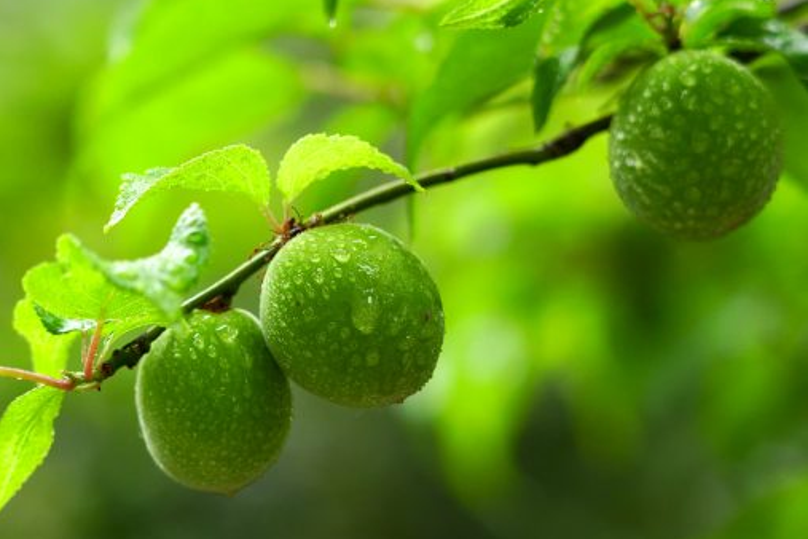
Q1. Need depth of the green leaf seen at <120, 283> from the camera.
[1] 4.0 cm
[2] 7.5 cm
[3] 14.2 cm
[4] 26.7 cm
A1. 4

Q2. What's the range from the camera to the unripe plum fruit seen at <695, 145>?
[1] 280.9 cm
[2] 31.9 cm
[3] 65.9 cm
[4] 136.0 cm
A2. 2

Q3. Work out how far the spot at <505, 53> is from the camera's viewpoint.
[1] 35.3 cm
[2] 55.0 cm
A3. 1

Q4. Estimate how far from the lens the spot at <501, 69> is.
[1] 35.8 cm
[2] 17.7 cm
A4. 1

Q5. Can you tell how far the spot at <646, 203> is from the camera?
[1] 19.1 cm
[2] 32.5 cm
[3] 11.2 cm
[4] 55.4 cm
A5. 2

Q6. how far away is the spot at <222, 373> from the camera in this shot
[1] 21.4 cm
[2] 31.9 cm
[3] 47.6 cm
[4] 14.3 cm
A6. 2

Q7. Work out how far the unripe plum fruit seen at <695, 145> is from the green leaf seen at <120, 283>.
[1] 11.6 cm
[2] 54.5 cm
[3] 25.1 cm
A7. 1

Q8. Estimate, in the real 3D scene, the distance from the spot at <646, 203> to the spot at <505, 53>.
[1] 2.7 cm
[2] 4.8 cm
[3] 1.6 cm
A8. 2

